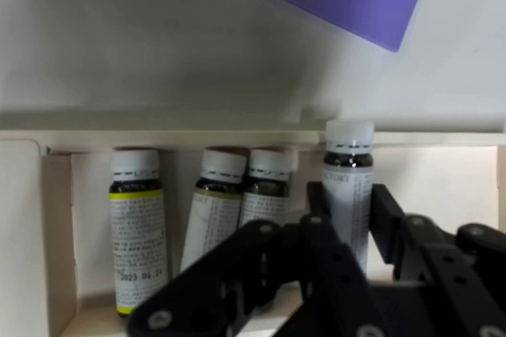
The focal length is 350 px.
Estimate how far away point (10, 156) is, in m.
0.146
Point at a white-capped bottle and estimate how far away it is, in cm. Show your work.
Location: (348, 180)
Opposite edges: (325, 194), (370, 197)
Span in the image = √((370 - 325)² + (197 - 194)²) = 45 px
Real span ≈ 2.0 cm
Distance = focal length · real span / span in the image = 350 · 2.0 / 45 = 15.6 cm
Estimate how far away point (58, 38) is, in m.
0.171
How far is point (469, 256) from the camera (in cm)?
11.7
